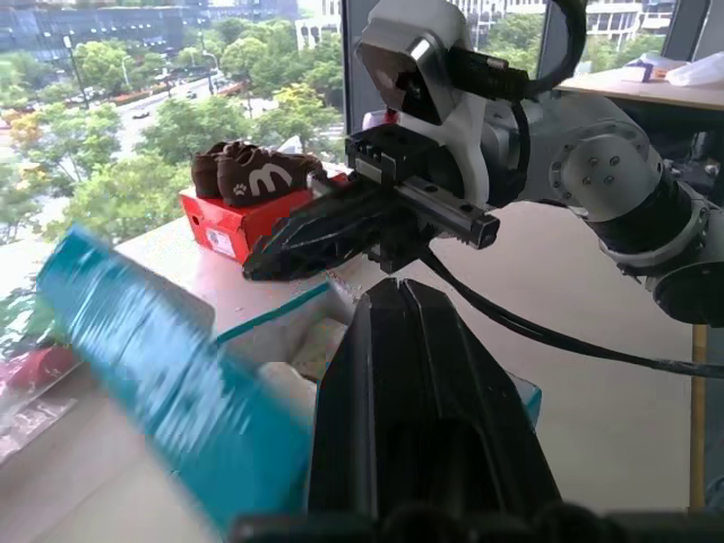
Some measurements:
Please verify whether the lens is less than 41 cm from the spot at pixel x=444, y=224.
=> yes
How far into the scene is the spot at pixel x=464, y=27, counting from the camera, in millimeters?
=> around 173 mm
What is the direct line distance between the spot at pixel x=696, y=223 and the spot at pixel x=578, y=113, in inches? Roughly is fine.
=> around 4 in
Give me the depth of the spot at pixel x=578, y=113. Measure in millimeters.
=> around 246 mm
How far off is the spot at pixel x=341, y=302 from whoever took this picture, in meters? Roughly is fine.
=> around 0.43 m
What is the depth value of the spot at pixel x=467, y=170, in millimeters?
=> around 212 mm
